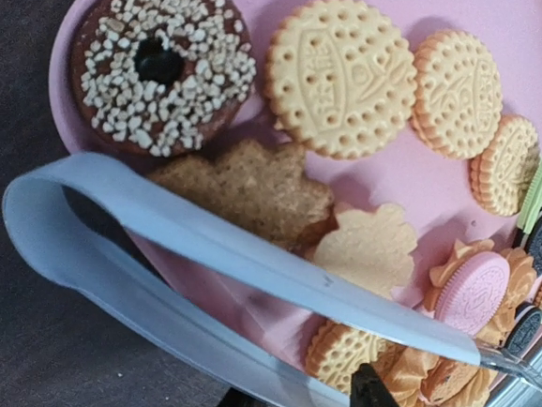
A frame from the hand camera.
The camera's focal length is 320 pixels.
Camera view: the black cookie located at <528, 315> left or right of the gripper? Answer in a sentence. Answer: Pretty sure it's right.
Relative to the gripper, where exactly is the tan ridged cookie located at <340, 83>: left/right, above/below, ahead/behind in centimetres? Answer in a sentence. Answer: The move is 0.9 centimeters to the right, 8.6 centimeters up and 2.5 centimeters forward.
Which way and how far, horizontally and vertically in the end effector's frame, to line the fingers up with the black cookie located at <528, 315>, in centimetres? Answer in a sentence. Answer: In the tool frame, pointing the fingers straight at the black cookie located at <528, 315> calls for a shift of 15.6 centimeters to the right and 5.0 centimeters down.
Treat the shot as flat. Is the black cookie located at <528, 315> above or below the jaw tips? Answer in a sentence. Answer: In the shot, the black cookie located at <528, 315> is above the jaw tips.
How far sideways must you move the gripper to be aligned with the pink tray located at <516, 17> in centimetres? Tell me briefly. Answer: 10.2 centimeters to the right.
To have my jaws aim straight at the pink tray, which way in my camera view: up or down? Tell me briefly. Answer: Up, in the camera frame.
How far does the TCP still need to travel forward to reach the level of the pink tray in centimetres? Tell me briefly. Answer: 7.8 centimeters in the pointing direction.
